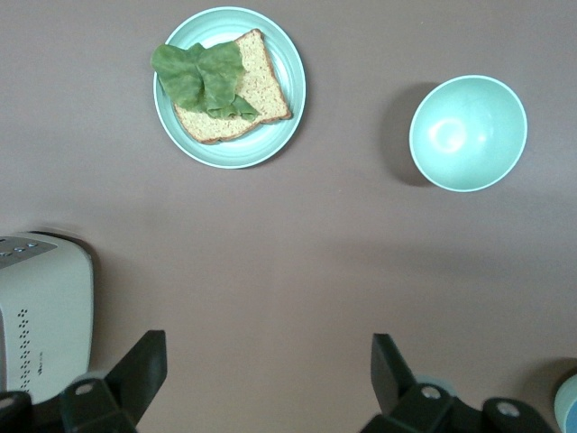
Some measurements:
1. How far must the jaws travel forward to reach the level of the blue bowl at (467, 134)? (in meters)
0.300 m
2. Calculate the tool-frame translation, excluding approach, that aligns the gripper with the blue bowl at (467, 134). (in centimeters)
23.8 cm right, then 14.7 cm up
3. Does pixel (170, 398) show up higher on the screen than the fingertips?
no
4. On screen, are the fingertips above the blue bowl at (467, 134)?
no
